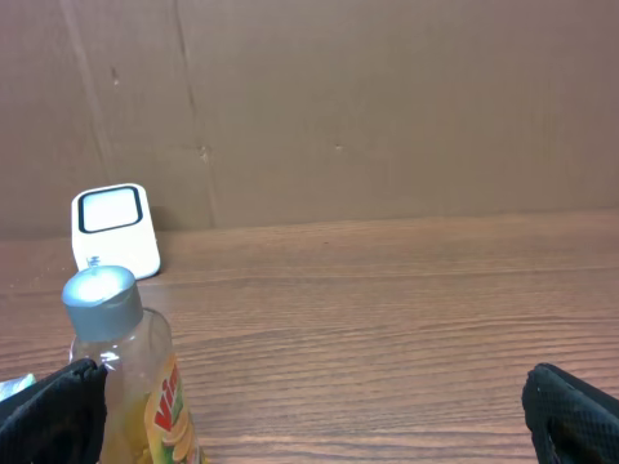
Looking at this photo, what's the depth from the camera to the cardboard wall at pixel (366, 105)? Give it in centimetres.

roughly 56.9 centimetres

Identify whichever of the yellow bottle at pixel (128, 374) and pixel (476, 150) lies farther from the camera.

pixel (476, 150)

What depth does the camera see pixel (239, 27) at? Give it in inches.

roughly 21.0 inches

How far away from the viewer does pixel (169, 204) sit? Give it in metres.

roughly 0.645 metres

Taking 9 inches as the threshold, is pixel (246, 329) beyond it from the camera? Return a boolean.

true

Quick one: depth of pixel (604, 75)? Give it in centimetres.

roughly 53.9 centimetres

